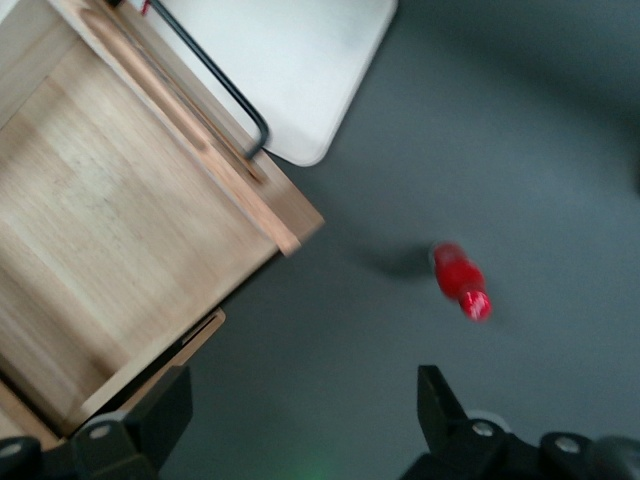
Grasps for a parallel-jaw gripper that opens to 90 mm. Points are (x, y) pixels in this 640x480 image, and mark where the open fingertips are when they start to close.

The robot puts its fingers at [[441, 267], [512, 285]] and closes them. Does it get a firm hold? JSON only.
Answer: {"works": false, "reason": "slips"}

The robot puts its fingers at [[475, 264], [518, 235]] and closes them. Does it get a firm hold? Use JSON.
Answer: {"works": false, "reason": "misses"}

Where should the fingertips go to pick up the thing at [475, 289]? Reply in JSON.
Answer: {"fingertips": [[447, 303], [489, 278]]}

